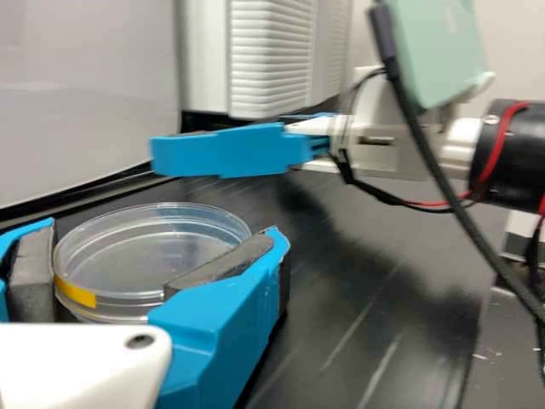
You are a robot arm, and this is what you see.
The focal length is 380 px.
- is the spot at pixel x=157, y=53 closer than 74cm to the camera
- yep
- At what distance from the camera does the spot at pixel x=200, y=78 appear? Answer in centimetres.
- 38.6cm
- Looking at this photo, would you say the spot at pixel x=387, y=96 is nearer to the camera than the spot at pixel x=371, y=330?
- nope
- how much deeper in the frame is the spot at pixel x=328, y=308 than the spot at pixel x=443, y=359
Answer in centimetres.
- 2.6cm
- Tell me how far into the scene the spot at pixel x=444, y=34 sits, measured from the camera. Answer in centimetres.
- 17.4cm
